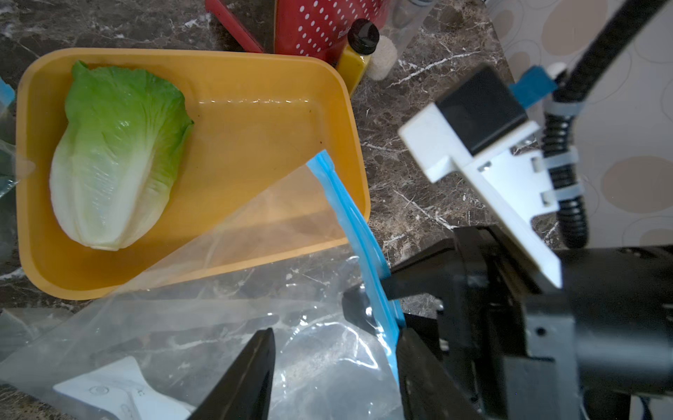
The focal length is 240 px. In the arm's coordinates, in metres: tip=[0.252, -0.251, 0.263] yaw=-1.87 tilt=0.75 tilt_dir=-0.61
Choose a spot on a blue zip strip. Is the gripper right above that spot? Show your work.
Blue zip strip: at (389, 315)
Going straight down, the gripper lands at: (283, 291)
Offset right in the image ≈ 0.044 m
Offset up in the image ≈ 0.002 m
Image right, in the arm's axes = (cos(yaw), sin(yaw)) = (cos(-1.87), sin(-1.87)) = (-0.295, -0.956)
Image up, in the arm's axes = (-sin(yaw), cos(yaw)) = (0.956, -0.295)
Move = offset right × image right + offset up × image up = 0.044 × (-0.295, -0.956) + 0.002 × (0.956, -0.295) = (-0.011, -0.043) m
New position = tip + move = (0.252, -0.251) + (-0.011, -0.043) = (0.241, -0.294) m
Distance to move = √((-0.011)² + (-0.043)²) = 0.044 m
Lined up (within 0.02 m)? 0.044 ≥ 0.02, so no
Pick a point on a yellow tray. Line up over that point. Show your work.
Yellow tray: at (270, 111)
Going straight down, the gripper lands at: (283, 291)
Offset right in the image ≈ -0.034 m
Offset up in the image ≈ 0.253 m
Image right, in the arm's axes = (cos(yaw), sin(yaw)) = (cos(-1.87), sin(-1.87)) = (-0.295, -0.956)
Image up, in the arm's axes = (-sin(yaw), cos(yaw)) = (0.956, -0.295)
Move = offset right × image right + offset up × image up = -0.034 × (-0.295, -0.956) + 0.253 × (0.956, -0.295) = (0.252, -0.042) m
New position = tip + move = (0.252, -0.251) + (0.252, -0.042) = (0.504, -0.293) m
Distance to move = √(0.252² + (-0.042)²) = 0.255 m
Already lined up (within 0.02 m)? 0.255 ≥ 0.02, so no
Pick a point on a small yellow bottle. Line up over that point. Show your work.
Small yellow bottle: at (363, 34)
Going straight down, the gripper lands at: (283, 291)
Offset right in the image ≈ 0.081 m
Offset up in the image ≈ 0.320 m
Image right, in the arm's axes = (cos(yaw), sin(yaw)) = (cos(-1.87), sin(-1.87)) = (-0.295, -0.956)
Image up, in the arm's axes = (-sin(yaw), cos(yaw)) = (0.956, -0.295)
Move = offset right × image right + offset up × image up = 0.081 × (-0.295, -0.956) + 0.320 × (0.956, -0.295) = (0.282, -0.172) m
New position = tip + move = (0.252, -0.251) + (0.282, -0.172) = (0.534, -0.423) m
Distance to move = √(0.282² + (-0.172)²) = 0.330 m
Already lined up (within 0.02 m)? 0.330 ≥ 0.02, so no
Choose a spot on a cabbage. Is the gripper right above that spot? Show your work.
Cabbage: at (117, 153)
Going straight down, the gripper lands at: (283, 291)
Offset right in the image ≈ -0.173 m
Offset up in the image ≈ 0.131 m
Image right, in the arm's axes = (cos(yaw), sin(yaw)) = (cos(-1.87), sin(-1.87)) = (-0.295, -0.956)
Image up, in the arm's axes = (-sin(yaw), cos(yaw)) = (0.956, -0.295)
Move = offset right × image right + offset up × image up = -0.173 × (-0.295, -0.956) + 0.131 × (0.956, -0.295) = (0.176, 0.127) m
New position = tip + move = (0.252, -0.251) + (0.176, 0.127) = (0.428, -0.124) m
Distance to move = √(0.176² + 0.127²) = 0.217 m
Lined up (within 0.02 m)? 0.217 ≥ 0.02, so no
